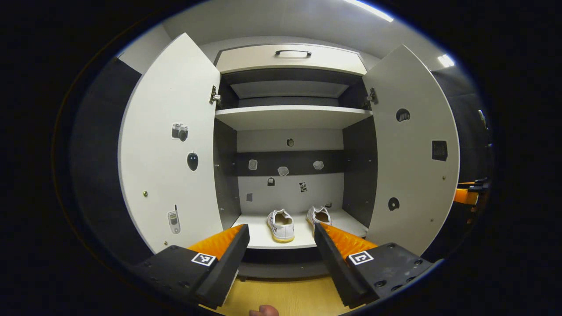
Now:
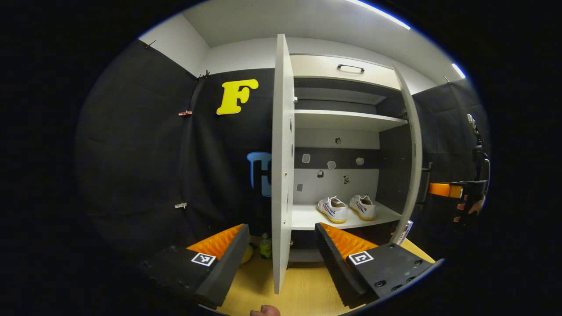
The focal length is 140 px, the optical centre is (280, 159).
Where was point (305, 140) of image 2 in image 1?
[250, 144]
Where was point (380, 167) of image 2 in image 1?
[345, 171]
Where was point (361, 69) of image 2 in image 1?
[306, 53]
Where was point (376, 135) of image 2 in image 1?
[338, 133]
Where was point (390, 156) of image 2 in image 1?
[356, 157]
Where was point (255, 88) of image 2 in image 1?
hidden
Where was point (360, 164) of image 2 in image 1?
[318, 168]
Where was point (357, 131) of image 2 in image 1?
[313, 130]
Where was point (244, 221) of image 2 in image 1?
hidden
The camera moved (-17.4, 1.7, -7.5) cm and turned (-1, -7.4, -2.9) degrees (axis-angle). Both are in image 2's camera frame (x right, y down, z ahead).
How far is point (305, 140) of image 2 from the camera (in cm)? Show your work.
Match in image 1: (250, 144)
Lens distortion: small
With the camera's turn undone = (250, 144) rotated by (1, 7.4, 2.9) degrees = (269, 141)
Parallax in x = 269 − 305 = -36 px
Pixels from centre = 269 − 280 = -11 px
Depth = (focal length × move right − pixels from centre × move ahead) ÷ parallax = (140 × (-17.4) − (-11) × (-7.5)) ÷ (-36) = (-2436 − 82.5) ÷ (-36) = -2518.5 ÷ (-36) = 70.0 cm
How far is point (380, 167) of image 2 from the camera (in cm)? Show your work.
Match in image 1: (345, 171)
Lens distortion: too large to triangulate
Estimated depth ≈ 62.6 cm
